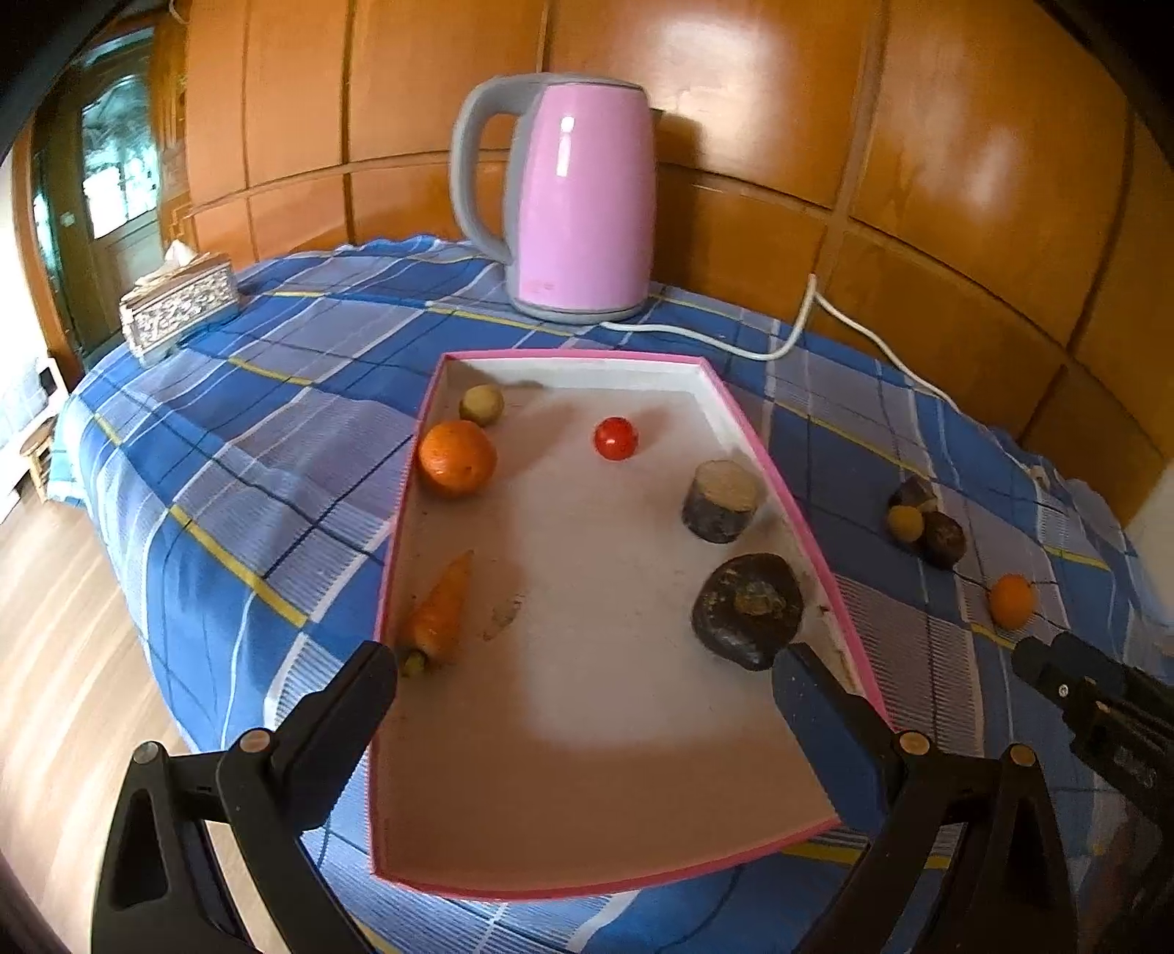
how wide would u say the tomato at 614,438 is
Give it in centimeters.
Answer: Around 2.6 centimeters, I'd say.
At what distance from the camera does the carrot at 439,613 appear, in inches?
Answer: Looks like 6.5 inches.
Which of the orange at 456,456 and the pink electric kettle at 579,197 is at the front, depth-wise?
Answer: The orange is in front.
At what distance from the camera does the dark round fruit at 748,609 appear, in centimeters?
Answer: It's 17.0 centimeters away.
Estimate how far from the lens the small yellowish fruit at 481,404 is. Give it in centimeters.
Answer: That's 26.3 centimeters.
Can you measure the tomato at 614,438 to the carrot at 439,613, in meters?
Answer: Close to 0.136 meters.
